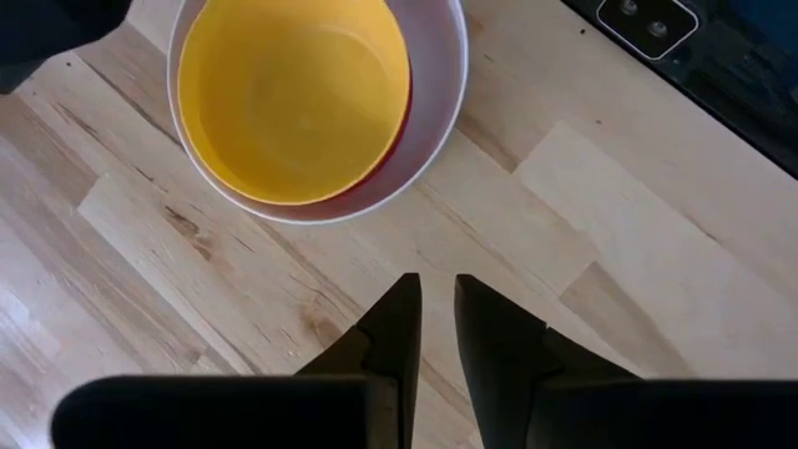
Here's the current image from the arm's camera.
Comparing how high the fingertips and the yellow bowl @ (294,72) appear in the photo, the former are lower.
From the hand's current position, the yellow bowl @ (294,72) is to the left.
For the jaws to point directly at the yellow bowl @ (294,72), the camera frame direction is up.
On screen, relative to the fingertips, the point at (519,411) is lower.
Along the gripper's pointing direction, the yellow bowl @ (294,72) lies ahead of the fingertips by 0.155 metres.
